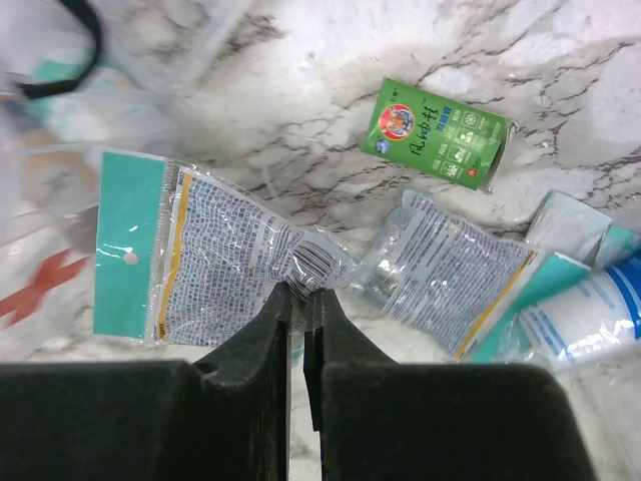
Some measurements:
Q1. What size is the green box at x=453, y=140 along its longest edge? Give it in centimeters. Digits only.
A1. 5.8

Q2. Tell me if the green box at x=453, y=140 would slide into a 2cm opening without touching the sides. (Y/N)
A2. N

